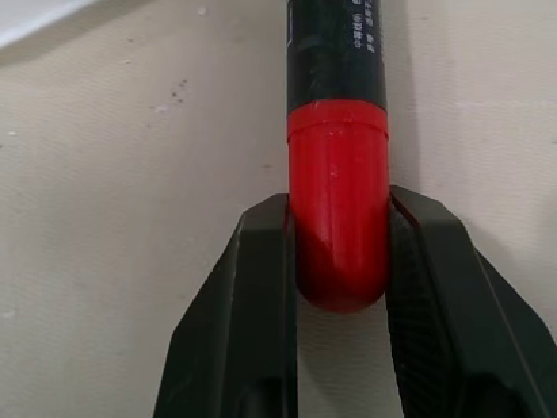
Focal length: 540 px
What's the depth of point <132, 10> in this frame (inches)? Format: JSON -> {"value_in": 4.4}
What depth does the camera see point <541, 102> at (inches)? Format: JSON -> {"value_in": 4.3}
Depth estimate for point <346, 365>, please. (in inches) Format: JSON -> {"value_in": 3.7}
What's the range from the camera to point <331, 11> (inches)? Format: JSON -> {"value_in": 3.5}
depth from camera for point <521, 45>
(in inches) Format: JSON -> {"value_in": 4.5}
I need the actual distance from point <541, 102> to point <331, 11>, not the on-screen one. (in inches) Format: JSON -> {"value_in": 2.0}
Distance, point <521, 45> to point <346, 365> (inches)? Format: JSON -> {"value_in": 3.1}
